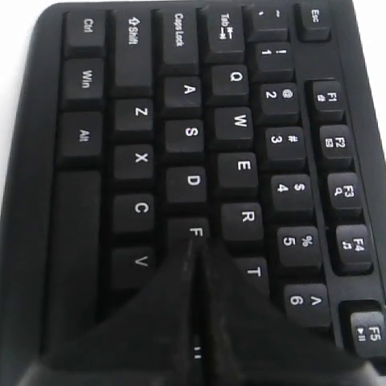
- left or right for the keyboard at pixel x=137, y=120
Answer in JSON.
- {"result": "left"}
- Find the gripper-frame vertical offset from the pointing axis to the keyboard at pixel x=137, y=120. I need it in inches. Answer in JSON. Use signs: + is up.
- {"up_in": 1.6}
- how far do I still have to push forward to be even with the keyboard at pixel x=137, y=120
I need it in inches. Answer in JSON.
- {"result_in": 1.9}
